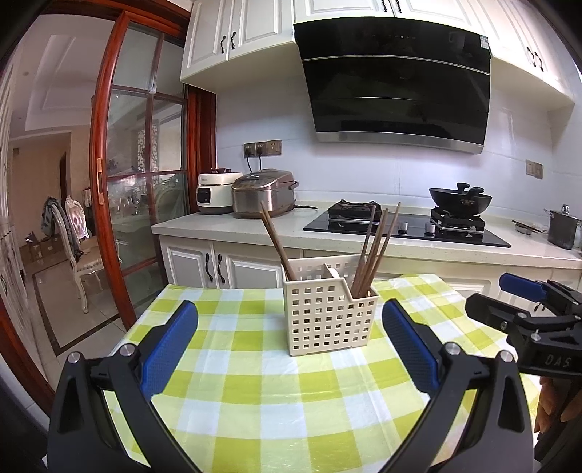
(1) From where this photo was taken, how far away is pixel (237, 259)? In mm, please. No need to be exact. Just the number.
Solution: 853
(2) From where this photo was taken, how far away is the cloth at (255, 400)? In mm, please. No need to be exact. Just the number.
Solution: 252
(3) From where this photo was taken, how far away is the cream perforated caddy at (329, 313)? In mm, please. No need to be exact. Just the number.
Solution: 318
